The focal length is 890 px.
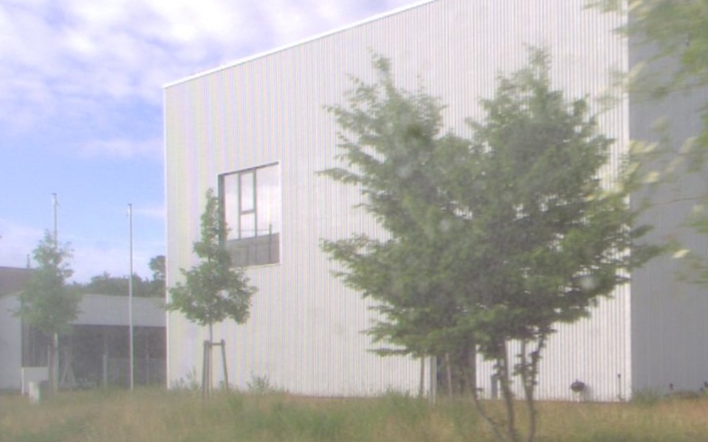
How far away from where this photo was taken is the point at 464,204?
9.11 meters

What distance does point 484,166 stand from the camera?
8.54 meters

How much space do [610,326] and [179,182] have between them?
2462 cm

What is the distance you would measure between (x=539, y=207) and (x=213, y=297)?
60.3ft

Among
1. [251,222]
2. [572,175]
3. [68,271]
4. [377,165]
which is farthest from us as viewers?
[251,222]

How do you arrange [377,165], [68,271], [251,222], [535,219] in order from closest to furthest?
[535,219], [377,165], [68,271], [251,222]

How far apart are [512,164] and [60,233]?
27.4 meters

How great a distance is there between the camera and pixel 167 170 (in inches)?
1806

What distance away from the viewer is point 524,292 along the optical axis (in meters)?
9.03

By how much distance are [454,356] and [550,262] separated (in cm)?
175

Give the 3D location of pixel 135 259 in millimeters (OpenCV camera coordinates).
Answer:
(-9185, 1726, 40857)

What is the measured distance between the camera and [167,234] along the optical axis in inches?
1789

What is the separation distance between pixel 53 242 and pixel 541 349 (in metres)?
27.7

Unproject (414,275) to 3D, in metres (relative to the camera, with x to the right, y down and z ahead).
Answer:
(0.62, 0.52, 9.09)

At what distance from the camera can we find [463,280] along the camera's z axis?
8822mm

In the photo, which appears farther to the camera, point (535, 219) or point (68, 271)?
point (68, 271)

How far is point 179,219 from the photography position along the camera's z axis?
45.0m

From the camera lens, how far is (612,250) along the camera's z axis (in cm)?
901

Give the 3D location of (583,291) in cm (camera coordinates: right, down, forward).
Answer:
(228, 65, 860)

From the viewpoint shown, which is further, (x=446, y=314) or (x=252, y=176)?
(x=252, y=176)

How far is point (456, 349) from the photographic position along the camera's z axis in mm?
8289

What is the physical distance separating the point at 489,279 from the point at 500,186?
2.93 ft
